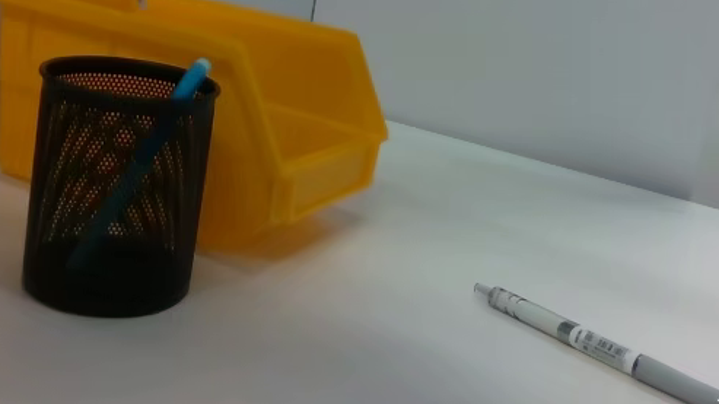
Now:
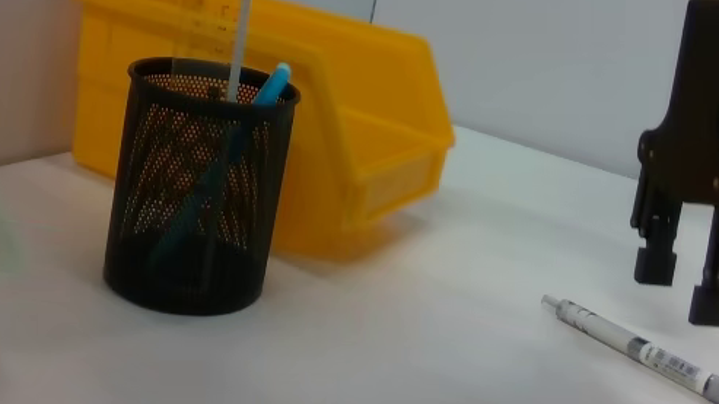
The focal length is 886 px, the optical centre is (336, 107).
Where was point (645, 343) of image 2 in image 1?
[574, 326]
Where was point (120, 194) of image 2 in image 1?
[36, 197]
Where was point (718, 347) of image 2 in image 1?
[649, 329]
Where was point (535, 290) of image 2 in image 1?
[468, 279]
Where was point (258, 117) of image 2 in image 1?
[175, 112]
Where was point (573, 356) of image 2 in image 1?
[504, 342]
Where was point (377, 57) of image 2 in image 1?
[306, 53]
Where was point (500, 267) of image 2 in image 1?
[435, 258]
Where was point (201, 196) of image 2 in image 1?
[119, 194]
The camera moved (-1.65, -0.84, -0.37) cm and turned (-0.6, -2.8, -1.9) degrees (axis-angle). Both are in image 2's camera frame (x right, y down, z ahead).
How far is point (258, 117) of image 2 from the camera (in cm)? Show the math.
Match in image 1: (175, 112)
Lens distortion: small
With the camera's turn undone = (175, 112) rotated by (0.6, 2.8, 1.9) degrees = (219, 98)
Parallax in x = 219 − 258 = -39 px
Pixels from centre = 219 − 336 = -117 px
Depth = (focal length × move right − pixels from centre × move ahead) / parallax = (886 × (-1.65) − (-117) × (-0.37)) / (-39) = (-1461.9 − 43.29) / (-39) = -1505.19 / (-39) = 38.6 cm
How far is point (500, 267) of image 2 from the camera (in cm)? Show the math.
Match in image 1: (435, 258)
Lens distortion: small
With the camera's turn undone = (435, 258) rotated by (0.6, 2.8, 1.9) degrees = (474, 253)
Parallax in x = 474 − 500 = -26 px
Pixels from centre = 474 − 336 = 138 px
Depth = (focal length × move right − pixels from centre × move ahead) / parallax = (886 × (-1.65) − 138 × (-0.37)) / (-26) = (-1461.9 − (-51.06)) / (-26) = -1410.84 / (-26) = 54.3 cm
